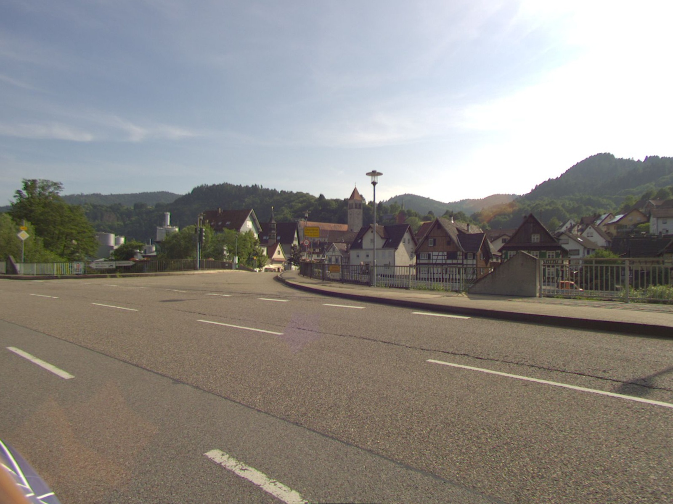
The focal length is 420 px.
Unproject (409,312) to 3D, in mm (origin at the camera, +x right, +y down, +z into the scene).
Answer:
(1880, 1514, 10811)

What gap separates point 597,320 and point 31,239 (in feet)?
147

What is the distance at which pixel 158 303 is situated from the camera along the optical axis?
13.7 meters

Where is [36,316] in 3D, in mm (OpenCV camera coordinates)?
(-7558, 1596, 10736)

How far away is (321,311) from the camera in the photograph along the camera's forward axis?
11007 mm

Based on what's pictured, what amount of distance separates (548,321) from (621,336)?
1.45m

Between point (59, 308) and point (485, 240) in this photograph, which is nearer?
point (59, 308)

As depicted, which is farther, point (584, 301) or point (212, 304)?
point (212, 304)

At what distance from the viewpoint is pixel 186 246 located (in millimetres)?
76016

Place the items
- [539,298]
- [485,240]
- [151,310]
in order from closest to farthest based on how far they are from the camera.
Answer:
[151,310]
[539,298]
[485,240]

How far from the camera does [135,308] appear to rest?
1232 centimetres

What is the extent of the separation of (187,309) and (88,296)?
21.9 feet

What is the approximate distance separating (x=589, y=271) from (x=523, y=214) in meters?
61.3

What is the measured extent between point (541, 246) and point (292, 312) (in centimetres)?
6522

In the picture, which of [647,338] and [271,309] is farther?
[271,309]

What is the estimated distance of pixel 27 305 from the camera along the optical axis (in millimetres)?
13559

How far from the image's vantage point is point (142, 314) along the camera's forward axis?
10906 millimetres

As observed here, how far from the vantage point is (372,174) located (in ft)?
61.5

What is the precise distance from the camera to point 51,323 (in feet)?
31.7

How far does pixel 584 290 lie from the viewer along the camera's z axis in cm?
1196

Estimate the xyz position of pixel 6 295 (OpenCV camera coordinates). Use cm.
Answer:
(-1308, 170, 1693)

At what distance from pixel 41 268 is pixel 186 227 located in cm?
4237

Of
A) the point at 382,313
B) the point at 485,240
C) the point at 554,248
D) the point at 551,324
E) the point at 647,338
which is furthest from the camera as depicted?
the point at 485,240
